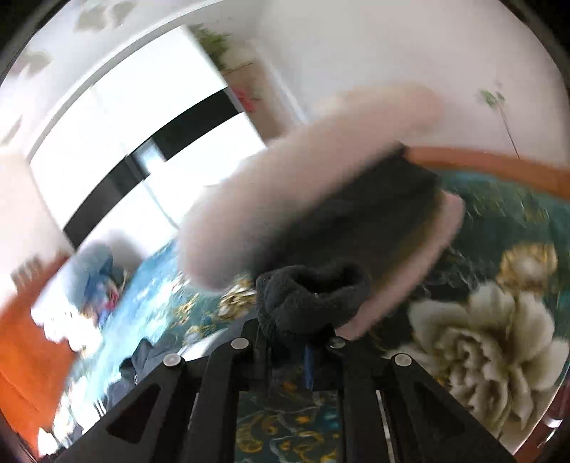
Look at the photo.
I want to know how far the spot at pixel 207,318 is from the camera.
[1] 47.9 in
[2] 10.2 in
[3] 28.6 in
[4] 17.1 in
4

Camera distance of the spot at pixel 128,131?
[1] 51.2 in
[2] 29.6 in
1

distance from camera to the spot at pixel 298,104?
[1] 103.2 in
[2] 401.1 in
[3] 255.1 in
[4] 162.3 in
1

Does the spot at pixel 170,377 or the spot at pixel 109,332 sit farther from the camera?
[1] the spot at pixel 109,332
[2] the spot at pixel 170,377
1

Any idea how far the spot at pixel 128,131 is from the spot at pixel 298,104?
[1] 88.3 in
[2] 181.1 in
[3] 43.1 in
1

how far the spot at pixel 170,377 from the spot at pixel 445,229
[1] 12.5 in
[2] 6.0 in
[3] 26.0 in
1

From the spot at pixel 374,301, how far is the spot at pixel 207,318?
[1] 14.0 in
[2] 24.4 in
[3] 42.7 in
1

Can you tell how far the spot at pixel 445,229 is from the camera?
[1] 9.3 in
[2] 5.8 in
1

